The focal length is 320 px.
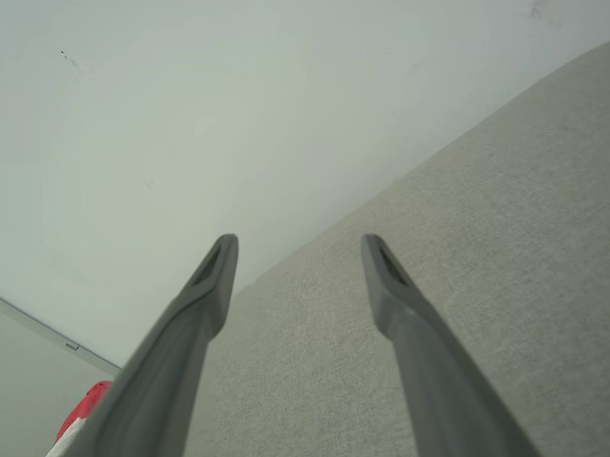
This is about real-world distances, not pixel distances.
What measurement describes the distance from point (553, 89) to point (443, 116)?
239mm

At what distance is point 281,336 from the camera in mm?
357

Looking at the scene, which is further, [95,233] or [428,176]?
[95,233]

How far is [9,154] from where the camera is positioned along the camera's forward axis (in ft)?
2.116

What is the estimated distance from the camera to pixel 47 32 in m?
0.529

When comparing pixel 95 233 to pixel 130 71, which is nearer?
pixel 130 71

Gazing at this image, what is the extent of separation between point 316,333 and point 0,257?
37.80 inches

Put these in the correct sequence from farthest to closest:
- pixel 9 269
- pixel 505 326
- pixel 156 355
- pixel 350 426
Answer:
pixel 9 269, pixel 350 426, pixel 505 326, pixel 156 355

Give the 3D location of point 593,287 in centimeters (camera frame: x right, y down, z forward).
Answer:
(17.5, 3.6, 18.6)

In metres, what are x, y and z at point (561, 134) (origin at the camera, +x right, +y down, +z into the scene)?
(0.241, -0.088, 0.290)

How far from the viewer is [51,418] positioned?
79.6 centimetres

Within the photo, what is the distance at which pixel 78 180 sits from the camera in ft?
2.206

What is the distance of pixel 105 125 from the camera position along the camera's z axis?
2.005 ft

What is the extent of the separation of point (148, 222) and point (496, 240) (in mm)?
702

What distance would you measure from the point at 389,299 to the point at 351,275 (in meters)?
0.269

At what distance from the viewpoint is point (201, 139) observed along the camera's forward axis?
621 mm

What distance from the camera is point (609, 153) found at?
9.47 inches

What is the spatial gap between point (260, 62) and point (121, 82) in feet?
0.891

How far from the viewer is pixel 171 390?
0.204ft

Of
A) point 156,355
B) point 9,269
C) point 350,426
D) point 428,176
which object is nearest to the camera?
point 156,355

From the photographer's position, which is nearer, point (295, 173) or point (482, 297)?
point (482, 297)

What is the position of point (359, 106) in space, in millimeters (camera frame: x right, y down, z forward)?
(102, -228, 582)

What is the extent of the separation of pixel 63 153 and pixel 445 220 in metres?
0.757
